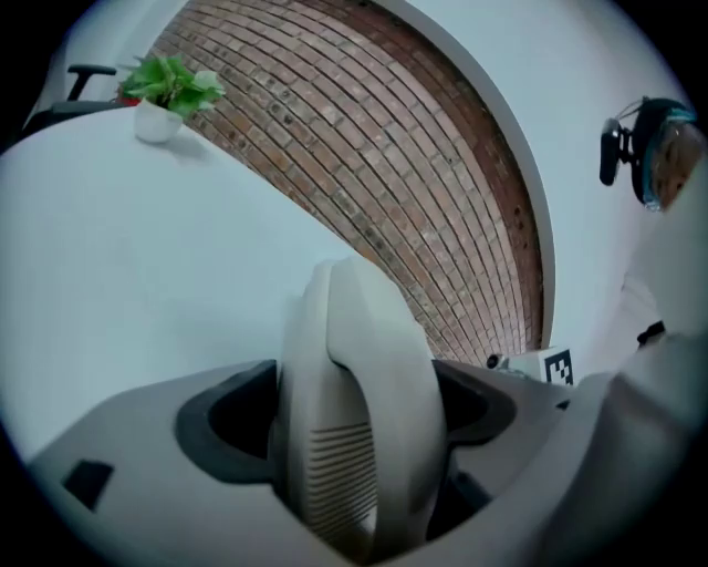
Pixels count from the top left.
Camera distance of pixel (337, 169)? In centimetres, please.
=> ~49.3cm
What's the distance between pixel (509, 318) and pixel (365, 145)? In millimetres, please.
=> ~1178mm
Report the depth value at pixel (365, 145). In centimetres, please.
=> ~45.3cm
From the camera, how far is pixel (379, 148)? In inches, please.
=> ~18.0in
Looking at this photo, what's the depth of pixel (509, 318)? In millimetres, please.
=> ~797mm
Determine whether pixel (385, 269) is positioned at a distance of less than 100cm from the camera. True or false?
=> True
